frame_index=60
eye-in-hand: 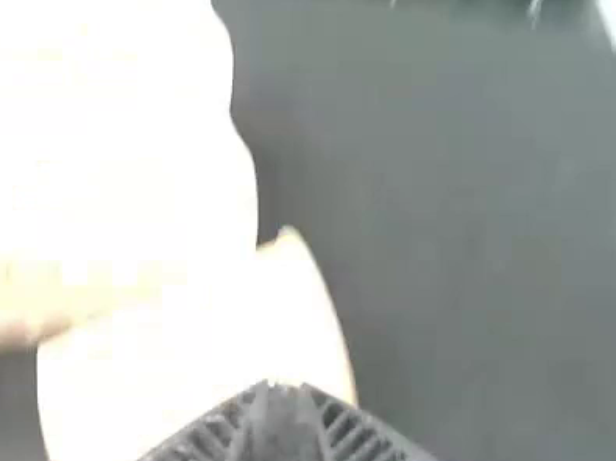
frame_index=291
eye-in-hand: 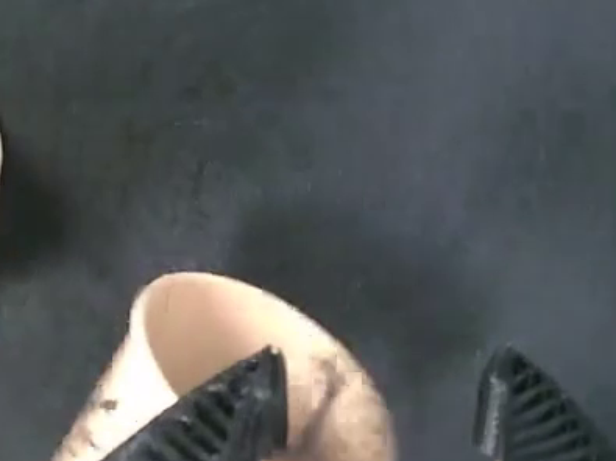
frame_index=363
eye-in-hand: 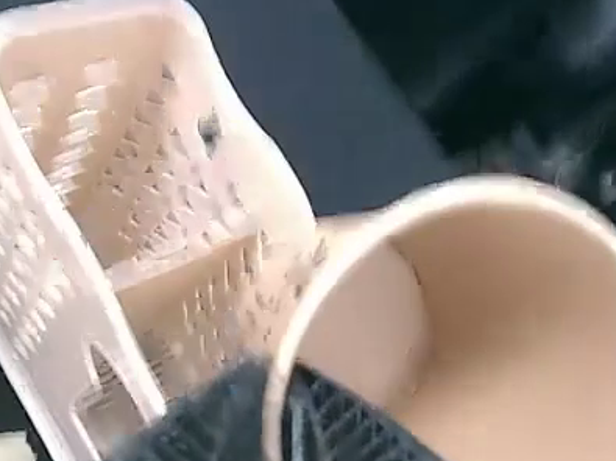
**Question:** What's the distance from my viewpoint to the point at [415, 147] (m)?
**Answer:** The depth of the point at [415, 147] is 0.481 metres.

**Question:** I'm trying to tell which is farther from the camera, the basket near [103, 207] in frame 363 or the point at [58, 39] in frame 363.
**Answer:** Comparing the point at [58, 39] in frame 363 and the basket near [103, 207] in frame 363, the more distant object is the basket near [103, 207] in frame 363.

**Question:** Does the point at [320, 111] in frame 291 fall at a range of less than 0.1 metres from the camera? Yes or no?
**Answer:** No

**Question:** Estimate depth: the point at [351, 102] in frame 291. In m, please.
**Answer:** The photo places the point at [351, 102] in frame 291 at a depth of 0.190 metres.

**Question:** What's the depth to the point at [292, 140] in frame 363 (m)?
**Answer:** Along the camera's viewing axis, the point at [292, 140] in frame 363 is 0.437 metres out.

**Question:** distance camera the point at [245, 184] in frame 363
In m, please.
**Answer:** The depth of the point at [245, 184] in frame 363 is 0.263 metres.

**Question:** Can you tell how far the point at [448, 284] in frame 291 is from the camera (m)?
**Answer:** As far as I can tell, the point at [448, 284] in frame 291 is 0.201 metres from the camera.

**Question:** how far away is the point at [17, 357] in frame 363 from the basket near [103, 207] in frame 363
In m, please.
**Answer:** From the basket near [103, 207] in frame 363 to the point at [17, 357] in frame 363 it is 0.078 metres.

